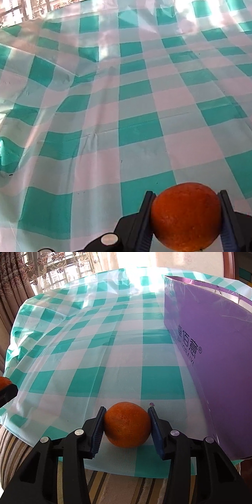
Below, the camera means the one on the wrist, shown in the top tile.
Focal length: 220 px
1. For this image, determine the depth of the checked tablecloth at column 152, row 94. Give it in cm. Answer in a sentence.
The picture puts the checked tablecloth at column 152, row 94 at a depth of 35.4 cm.
2. What distance is the spot at pixel column 45, row 193 from the camera at? Give it in cm. Answer in a sentence.
The depth at the spot at pixel column 45, row 193 is 23.0 cm.
3. Order the spot at pixel column 104, row 213 and the spot at pixel column 211, row 122 by distance to the camera: which is closest? Answer in a sentence.
Comparing the spot at pixel column 104, row 213 with the spot at pixel column 211, row 122, the nearer to the camera is the spot at pixel column 104, row 213.
4. The spot at pixel column 50, row 218: less than 28 cm from camera? (yes/no)
yes
5. The spot at pixel column 137, row 20 — depth? Give it in cm. Answer in a sentence.
Measured from the camera, the spot at pixel column 137, row 20 is 58.6 cm away.
6. Is the gap between the camera and the spot at pixel column 140, row 232 smaller than 6 cm? (yes/no)
no
7. What's the length of the vector from the checked tablecloth at column 152, row 94 to the spot at pixel column 140, row 232? Give it in cm. Answer in a sentence.
From the checked tablecloth at column 152, row 94 to the spot at pixel column 140, row 232 it is 28.9 cm.
